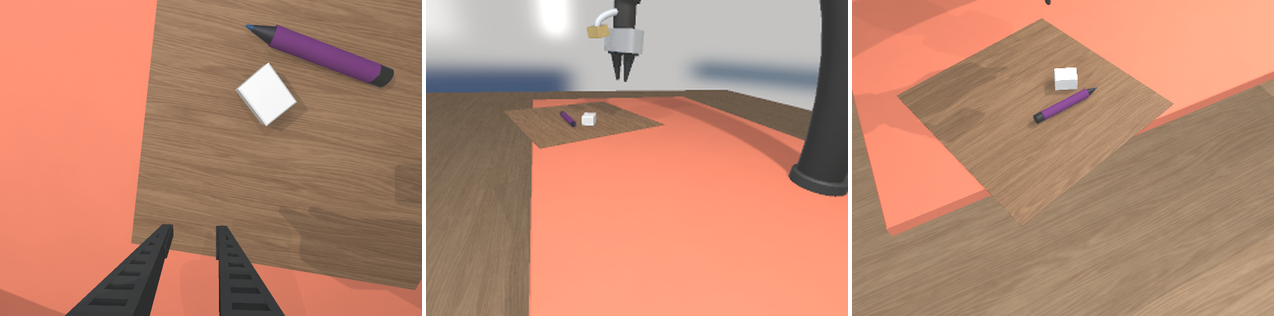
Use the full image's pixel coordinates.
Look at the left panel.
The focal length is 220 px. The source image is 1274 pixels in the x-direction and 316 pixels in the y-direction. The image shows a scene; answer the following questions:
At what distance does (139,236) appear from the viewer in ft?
0.853

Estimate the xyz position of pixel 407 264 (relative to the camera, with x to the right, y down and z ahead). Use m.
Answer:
(0.244, 0.132, 0.269)

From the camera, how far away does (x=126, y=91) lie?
21.6cm

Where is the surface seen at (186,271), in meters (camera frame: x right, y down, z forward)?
(-0.031, 0.144, 0.275)

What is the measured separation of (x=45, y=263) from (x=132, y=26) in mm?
299

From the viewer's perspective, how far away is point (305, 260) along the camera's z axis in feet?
0.881

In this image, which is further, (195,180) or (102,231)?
(102,231)

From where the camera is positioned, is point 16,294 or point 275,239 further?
point 16,294

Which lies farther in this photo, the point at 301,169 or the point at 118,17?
the point at 301,169

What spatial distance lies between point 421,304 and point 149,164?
1.306ft

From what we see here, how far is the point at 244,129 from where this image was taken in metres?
0.224

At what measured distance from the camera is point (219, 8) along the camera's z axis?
7.67 inches

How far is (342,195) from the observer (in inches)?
9.61

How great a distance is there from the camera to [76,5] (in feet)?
0.643

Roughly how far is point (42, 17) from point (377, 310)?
0.513 metres

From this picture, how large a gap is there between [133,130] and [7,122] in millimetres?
132

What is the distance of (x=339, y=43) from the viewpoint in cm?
20.2
